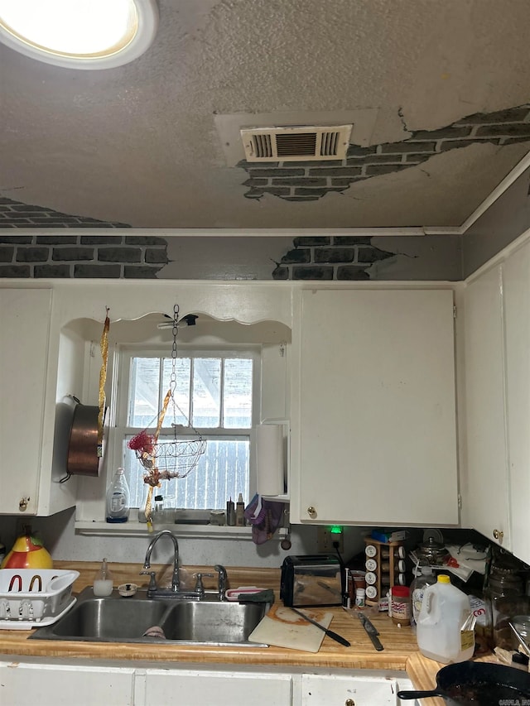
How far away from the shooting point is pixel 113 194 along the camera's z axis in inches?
74.2

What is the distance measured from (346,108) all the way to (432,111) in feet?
0.74

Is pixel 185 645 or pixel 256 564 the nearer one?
pixel 185 645

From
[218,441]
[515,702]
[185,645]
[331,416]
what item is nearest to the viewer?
[515,702]

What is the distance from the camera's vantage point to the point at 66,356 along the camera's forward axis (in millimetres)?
2299

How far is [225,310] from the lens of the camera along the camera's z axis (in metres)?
2.20

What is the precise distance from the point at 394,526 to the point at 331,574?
324 mm

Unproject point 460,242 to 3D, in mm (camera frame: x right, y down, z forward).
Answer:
(826, -465, 2193)

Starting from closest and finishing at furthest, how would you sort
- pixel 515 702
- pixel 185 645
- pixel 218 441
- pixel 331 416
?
1. pixel 515 702
2. pixel 185 645
3. pixel 331 416
4. pixel 218 441

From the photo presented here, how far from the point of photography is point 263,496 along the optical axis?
2.23 metres

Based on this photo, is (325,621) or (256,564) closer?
(325,621)

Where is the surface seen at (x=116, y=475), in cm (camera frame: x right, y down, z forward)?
(-71, 59, 249)

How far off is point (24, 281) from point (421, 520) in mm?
1926

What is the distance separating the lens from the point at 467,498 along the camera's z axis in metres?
2.02

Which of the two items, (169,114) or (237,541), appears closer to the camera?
(169,114)

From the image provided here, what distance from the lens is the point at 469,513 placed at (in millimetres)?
1998

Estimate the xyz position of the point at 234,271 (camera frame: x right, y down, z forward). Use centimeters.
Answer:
(-13, -35, 223)

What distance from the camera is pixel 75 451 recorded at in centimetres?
226

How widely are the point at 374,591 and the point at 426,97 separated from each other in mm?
1817

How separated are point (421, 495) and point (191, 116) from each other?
5.15 ft

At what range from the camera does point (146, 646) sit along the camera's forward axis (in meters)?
1.76

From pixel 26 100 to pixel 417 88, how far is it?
38.3 inches

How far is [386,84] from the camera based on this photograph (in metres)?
1.25
